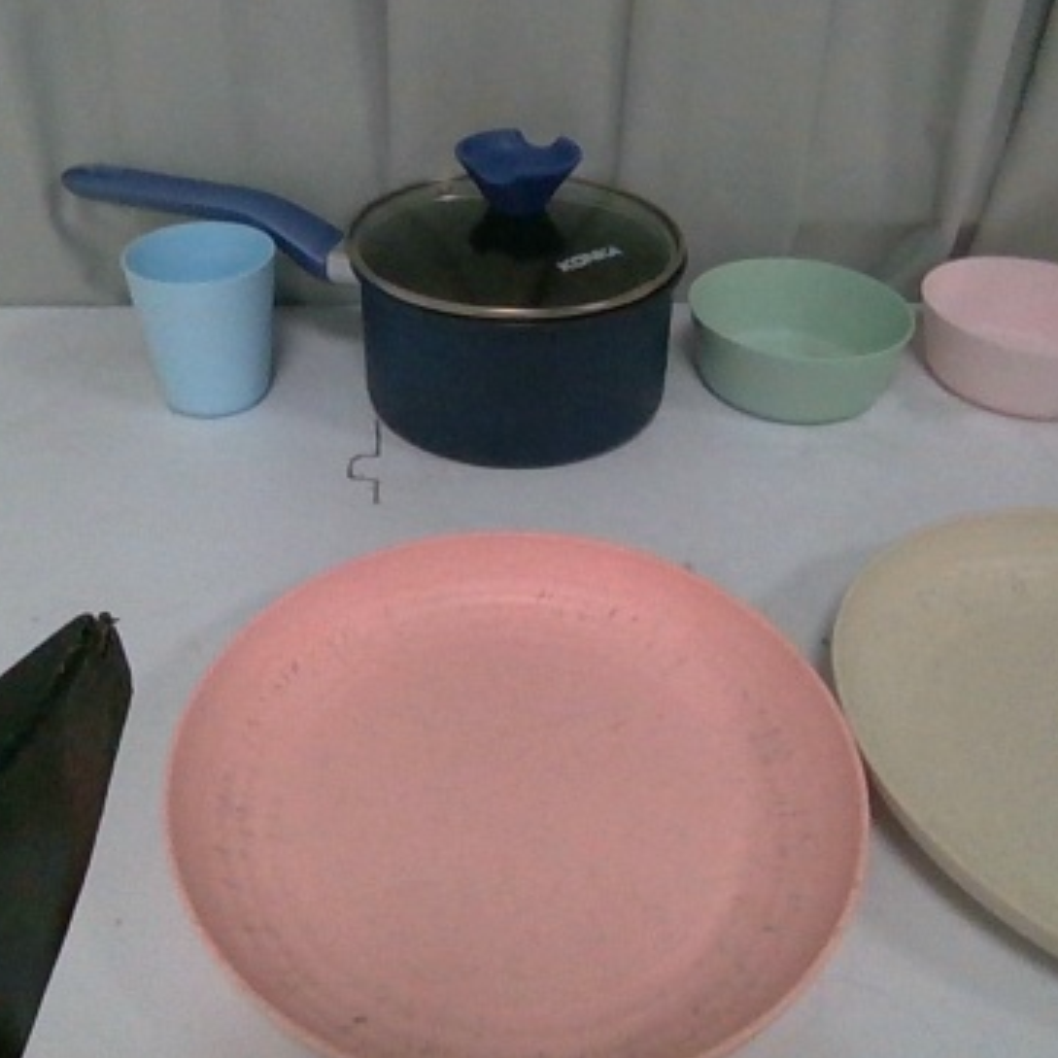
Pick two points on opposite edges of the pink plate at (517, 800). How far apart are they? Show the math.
Real span ≈ 22.5 cm
Edges: (167, 798), (864, 798)
Span in pixels = 864 − 167 = 697 px
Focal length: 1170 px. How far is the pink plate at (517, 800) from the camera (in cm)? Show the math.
Distance = focal length × real span ÷ span in pixels = 1170 × 22.5 ÷ 697 = 37.8 cm
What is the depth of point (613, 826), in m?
0.39
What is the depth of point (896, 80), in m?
0.65
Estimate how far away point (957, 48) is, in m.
0.63
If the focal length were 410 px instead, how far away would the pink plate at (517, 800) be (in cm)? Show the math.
Distance = focal length × real span ÷ span in pixels = 410 × 22.5 ÷ 697 = 13.2 cm
